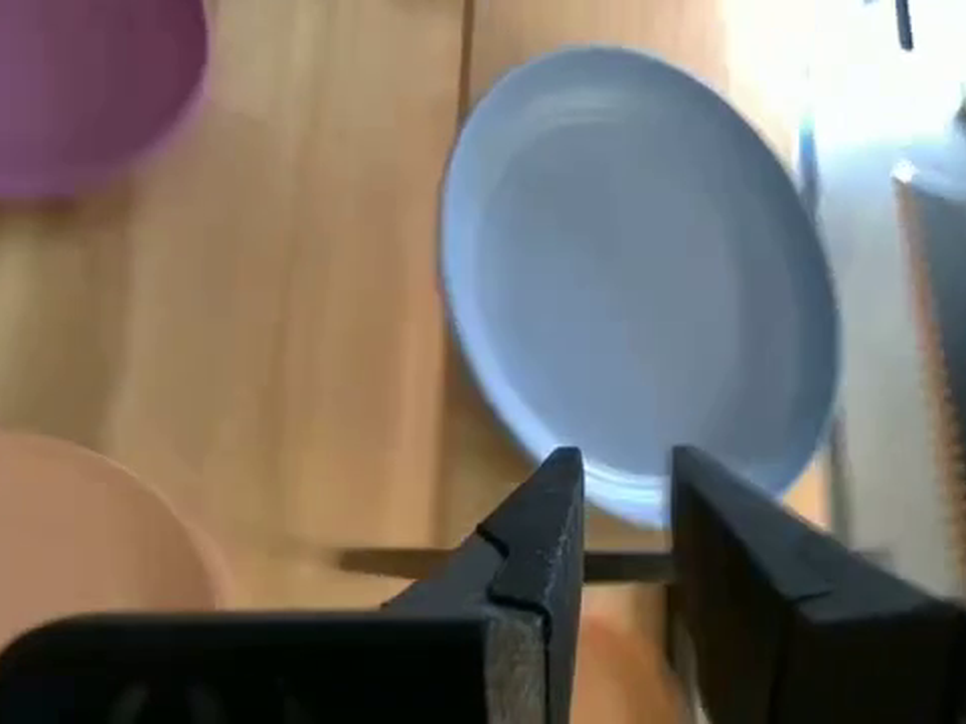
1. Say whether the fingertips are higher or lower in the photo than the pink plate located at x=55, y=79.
lower
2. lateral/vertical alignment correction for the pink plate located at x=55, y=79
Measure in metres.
left: 0.264 m, up: 0.075 m
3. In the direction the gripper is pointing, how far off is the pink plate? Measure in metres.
0.250 m
